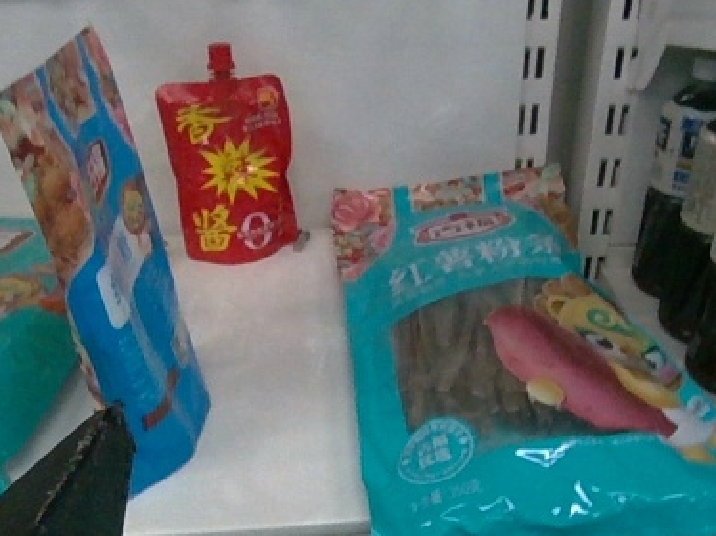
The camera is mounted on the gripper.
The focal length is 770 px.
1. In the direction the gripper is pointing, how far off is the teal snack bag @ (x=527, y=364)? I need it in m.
0.269 m or so.
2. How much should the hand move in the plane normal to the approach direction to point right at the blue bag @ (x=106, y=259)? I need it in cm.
The alignment correction needed for the blue bag @ (x=106, y=259) in the gripper frame is 13.1 cm to the left and 11.0 cm down.
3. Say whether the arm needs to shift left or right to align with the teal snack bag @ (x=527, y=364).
Pretty sure it's right.
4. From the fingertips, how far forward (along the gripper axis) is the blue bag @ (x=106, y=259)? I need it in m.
About 0.238 m, forward only.
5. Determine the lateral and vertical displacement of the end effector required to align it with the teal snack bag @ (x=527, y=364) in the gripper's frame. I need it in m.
It's 0.081 m to the right and 0.197 m down.
